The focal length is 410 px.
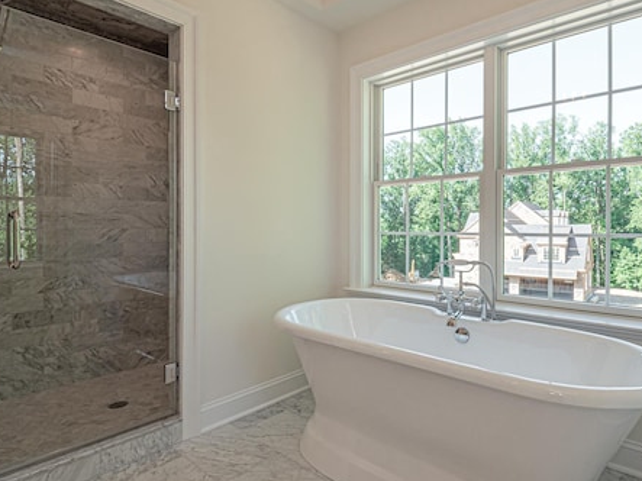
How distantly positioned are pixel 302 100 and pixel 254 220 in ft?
3.06

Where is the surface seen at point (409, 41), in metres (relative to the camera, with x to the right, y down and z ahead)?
(0.59, -1.31, 2.62)

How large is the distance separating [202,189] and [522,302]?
74.8 inches

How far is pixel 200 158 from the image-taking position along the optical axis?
2.29 metres

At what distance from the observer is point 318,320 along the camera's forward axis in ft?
7.77

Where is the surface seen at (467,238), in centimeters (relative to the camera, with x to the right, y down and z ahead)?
(93, -1, 249)

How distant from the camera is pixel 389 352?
1587 millimetres

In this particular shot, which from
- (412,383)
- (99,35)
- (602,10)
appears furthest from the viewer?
(99,35)

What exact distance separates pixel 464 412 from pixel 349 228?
5.79 ft

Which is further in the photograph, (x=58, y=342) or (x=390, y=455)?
(x=58, y=342)

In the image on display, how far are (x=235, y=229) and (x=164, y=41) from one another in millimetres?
1134

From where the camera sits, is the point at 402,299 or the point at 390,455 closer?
the point at 390,455

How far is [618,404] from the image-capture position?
110 cm

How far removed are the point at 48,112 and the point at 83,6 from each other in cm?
67

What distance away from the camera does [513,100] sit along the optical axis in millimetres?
2285

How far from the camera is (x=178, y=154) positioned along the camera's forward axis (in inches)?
89.6

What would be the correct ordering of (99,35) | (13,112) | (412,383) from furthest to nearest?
1. (99,35)
2. (13,112)
3. (412,383)

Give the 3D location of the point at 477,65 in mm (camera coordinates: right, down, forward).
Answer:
(982, -1089, 2461)

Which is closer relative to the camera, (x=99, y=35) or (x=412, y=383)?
(x=412, y=383)

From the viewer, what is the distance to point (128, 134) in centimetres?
288

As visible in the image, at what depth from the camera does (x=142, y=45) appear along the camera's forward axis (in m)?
2.70

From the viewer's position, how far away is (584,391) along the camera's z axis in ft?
3.73

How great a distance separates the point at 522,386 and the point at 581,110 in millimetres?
1578
